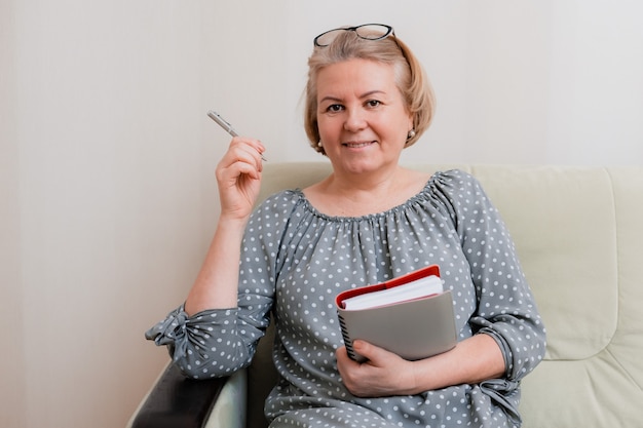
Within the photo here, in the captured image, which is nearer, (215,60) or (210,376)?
(210,376)

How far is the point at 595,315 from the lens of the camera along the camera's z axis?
1.51 meters

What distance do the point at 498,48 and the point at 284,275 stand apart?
31.8 inches

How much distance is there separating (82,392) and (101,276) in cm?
33

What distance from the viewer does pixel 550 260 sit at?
1.54 m

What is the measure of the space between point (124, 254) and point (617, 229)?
4.02ft

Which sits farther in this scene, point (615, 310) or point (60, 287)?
point (60, 287)

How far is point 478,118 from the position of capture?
1813mm

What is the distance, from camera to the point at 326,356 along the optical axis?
136 centimetres

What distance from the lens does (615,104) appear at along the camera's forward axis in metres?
1.77

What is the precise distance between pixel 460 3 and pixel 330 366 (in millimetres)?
962

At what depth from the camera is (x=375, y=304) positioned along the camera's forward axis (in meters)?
1.09

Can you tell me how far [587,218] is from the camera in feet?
5.02

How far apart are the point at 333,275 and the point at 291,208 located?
0.20 meters

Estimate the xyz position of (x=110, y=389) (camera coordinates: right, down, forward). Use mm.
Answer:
(-582, 484, 1988)

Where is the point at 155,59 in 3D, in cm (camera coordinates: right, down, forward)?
(-43, -40, 185)

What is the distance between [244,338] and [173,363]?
5.8 inches

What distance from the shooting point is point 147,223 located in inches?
75.5

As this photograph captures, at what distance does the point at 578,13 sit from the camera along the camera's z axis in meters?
1.75

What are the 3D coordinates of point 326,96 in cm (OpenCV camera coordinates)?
(1, -24, 147)

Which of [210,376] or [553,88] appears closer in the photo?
[210,376]
